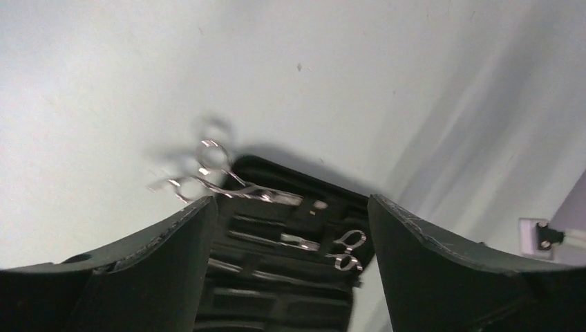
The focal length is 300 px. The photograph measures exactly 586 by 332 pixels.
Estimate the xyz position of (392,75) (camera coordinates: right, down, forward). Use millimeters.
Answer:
(99, -93, 304)

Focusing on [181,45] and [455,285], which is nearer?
[455,285]

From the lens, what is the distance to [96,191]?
8.86 inches

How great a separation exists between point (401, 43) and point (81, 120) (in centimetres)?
28.7

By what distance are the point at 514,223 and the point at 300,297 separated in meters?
0.426

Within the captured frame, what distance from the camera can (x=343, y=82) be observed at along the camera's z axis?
0.929ft

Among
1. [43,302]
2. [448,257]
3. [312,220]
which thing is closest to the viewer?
[43,302]

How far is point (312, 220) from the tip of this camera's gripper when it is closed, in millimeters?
163

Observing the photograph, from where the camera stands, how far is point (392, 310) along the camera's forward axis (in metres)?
0.116

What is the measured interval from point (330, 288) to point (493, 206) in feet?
1.013

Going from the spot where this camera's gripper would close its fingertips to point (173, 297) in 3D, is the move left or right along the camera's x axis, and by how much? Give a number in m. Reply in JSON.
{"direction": "left", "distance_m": 0.038}

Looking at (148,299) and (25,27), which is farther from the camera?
(25,27)

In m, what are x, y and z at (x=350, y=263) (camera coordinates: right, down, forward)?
(0.065, 0.115, 0.354)

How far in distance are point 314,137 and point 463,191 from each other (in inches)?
10.52

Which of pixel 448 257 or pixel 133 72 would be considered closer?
pixel 448 257

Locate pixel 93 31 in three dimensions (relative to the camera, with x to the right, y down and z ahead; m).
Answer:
(-0.132, -0.088, 0.193)

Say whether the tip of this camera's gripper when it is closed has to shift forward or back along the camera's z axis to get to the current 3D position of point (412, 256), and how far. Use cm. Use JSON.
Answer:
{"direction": "back", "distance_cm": 5.4}

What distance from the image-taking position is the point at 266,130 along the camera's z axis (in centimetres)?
26.6

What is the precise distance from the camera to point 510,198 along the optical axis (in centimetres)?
48.5

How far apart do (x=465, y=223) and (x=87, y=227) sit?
48.0 cm

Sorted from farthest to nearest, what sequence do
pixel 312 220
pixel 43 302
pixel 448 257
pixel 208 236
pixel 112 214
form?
pixel 312 220
pixel 112 214
pixel 208 236
pixel 448 257
pixel 43 302

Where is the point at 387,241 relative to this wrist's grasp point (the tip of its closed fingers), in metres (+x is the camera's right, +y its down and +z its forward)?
(0.040, 0.012, -0.027)

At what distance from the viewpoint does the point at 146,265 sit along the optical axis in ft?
0.265

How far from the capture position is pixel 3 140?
192mm

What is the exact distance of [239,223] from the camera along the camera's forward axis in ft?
0.897

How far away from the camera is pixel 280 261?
307 mm

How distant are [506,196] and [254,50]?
466mm
